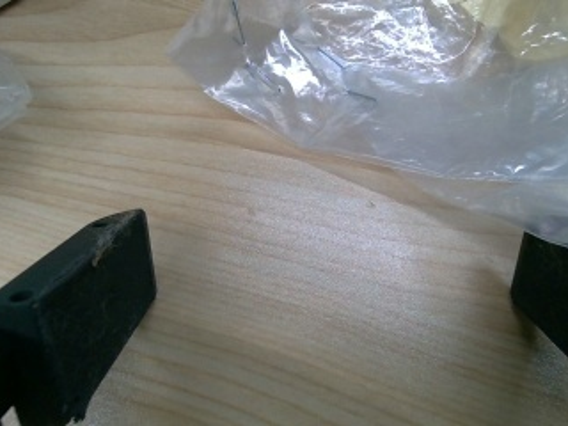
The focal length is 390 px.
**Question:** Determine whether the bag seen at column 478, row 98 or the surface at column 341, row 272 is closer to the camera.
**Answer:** surface at column 341, row 272

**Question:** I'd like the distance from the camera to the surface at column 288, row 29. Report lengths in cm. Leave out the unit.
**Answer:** 13.2

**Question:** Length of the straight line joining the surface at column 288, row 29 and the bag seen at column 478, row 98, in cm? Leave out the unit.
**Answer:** 6.7

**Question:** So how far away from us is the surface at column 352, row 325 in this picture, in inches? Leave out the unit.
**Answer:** 3.6

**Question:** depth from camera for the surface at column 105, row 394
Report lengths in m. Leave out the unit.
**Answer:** 0.087

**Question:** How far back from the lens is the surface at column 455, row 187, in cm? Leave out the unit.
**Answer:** 10.6

